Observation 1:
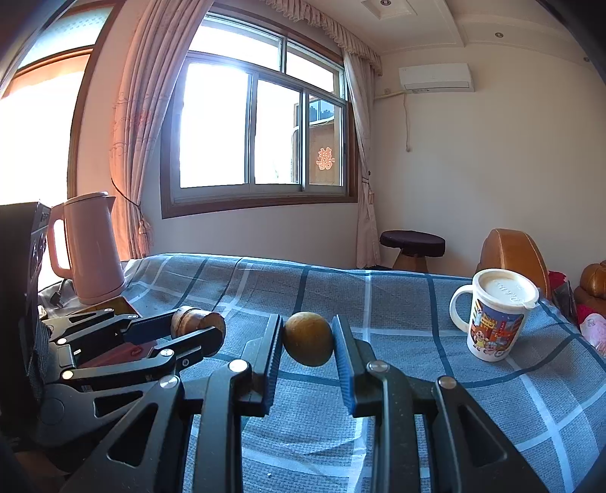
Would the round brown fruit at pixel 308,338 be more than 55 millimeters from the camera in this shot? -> yes
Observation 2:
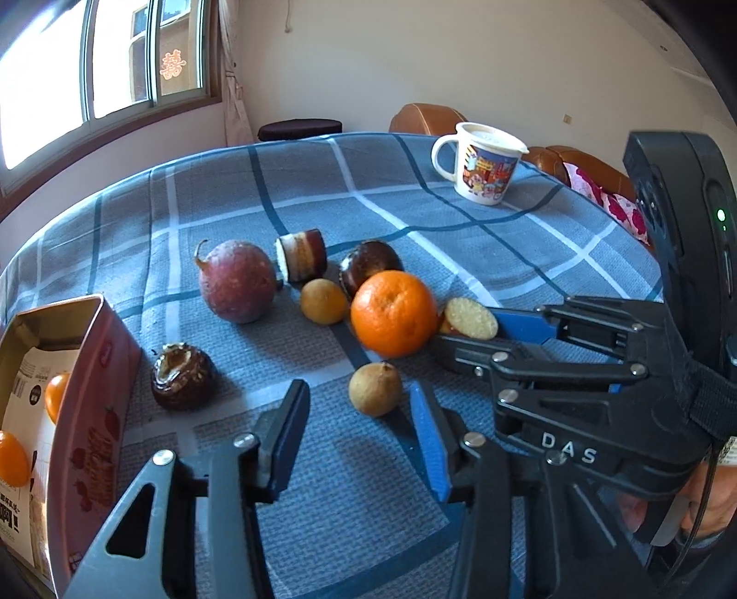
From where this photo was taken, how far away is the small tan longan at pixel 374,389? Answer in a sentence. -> In camera coordinates, the small tan longan at pixel 374,389 has a depth of 123 millimeters.
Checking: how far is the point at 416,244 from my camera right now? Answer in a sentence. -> Relative to the camera, the point at 416,244 sits at a depth of 236 millimeters.
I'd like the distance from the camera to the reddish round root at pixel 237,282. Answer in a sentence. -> The reddish round root at pixel 237,282 is at a depth of 141 millimeters.
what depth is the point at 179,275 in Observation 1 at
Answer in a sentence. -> The picture puts the point at 179,275 in Observation 1 at a depth of 415 millimeters.
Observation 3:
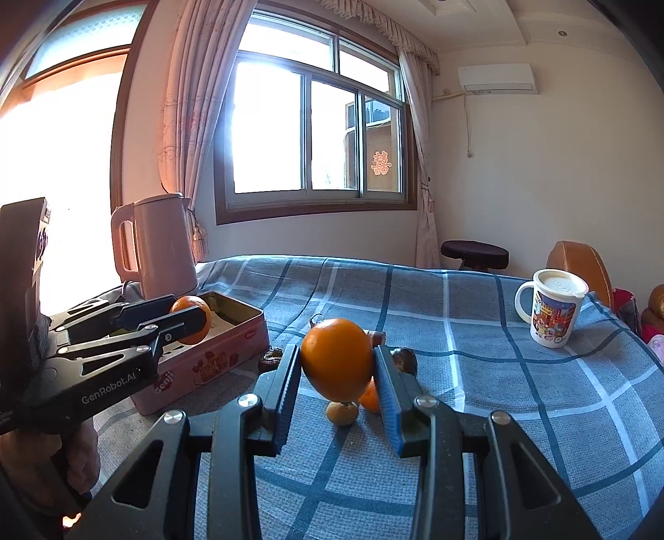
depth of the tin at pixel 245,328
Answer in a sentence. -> The camera sees the tin at pixel 245,328 at a depth of 290 millimeters.
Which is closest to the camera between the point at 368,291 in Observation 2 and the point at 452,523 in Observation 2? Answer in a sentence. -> Checking the point at 368,291 in Observation 2 against the point at 452,523 in Observation 2, the one with less depth is the point at 452,523 in Observation 2.
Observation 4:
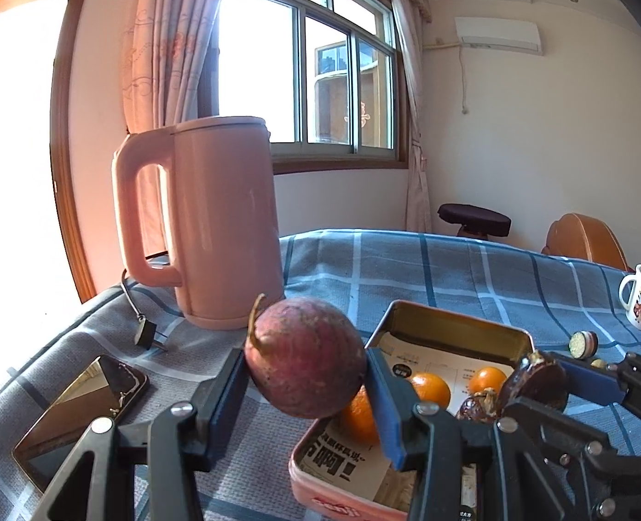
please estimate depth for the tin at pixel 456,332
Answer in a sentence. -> The camera sees the tin at pixel 456,332 at a depth of 252 millimeters.
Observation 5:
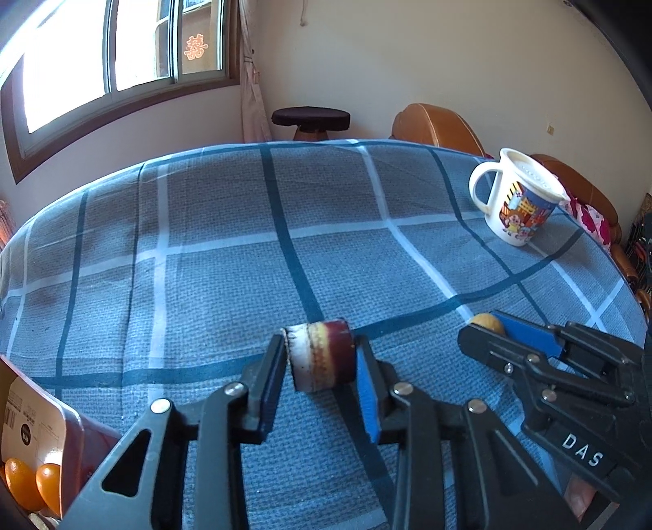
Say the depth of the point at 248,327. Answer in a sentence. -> The distance from the camera to the point at 248,327 is 147 millimeters.
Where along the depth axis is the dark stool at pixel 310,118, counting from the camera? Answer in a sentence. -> From the viewpoint of this photo, the dark stool at pixel 310,118 is 1508 millimeters away.
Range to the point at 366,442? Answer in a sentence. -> The point at 366,442 sits 106 millimeters from the camera.
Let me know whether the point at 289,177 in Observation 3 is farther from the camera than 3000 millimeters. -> no
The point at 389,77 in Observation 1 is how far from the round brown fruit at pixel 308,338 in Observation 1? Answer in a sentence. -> From the round brown fruit at pixel 308,338 in Observation 1 to the point at 389,77 in Observation 1 it is 2937 millimeters.
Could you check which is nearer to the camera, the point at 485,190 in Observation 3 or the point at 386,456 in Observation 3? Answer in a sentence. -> Measured from the camera, the closer of the point at 485,190 in Observation 3 and the point at 386,456 in Observation 3 is the point at 386,456 in Observation 3.
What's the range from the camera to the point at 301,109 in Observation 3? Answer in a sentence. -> The camera depth at the point at 301,109 in Observation 3 is 1377 millimeters.
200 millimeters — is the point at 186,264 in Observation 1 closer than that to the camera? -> no
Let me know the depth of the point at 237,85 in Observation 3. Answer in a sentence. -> Relative to the camera, the point at 237,85 in Observation 3 sits at a depth of 1053 millimeters.
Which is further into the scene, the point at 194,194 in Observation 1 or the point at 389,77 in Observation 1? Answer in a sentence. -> Checking the point at 194,194 in Observation 1 against the point at 389,77 in Observation 1, the farther from the camera turns out to be the point at 389,77 in Observation 1.
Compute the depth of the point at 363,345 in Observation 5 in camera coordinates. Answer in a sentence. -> The distance from the camera to the point at 363,345 in Observation 5 comes out to 106 millimeters.
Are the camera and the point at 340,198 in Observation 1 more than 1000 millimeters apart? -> yes
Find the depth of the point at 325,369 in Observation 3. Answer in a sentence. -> From the lens, the point at 325,369 in Observation 3 is about 104 millimeters away.
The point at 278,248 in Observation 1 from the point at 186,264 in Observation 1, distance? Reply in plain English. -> Straight-line distance, the point at 278,248 in Observation 1 to the point at 186,264 in Observation 1: 1258 millimeters.
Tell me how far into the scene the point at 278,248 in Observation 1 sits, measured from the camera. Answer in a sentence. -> The point at 278,248 in Observation 1 lies at roughly 1688 millimeters from the camera.
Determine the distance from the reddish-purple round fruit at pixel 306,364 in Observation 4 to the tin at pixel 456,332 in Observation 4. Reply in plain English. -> Straight-line distance, the reddish-purple round fruit at pixel 306,364 in Observation 4 to the tin at pixel 456,332 in Observation 4: 218 millimeters.
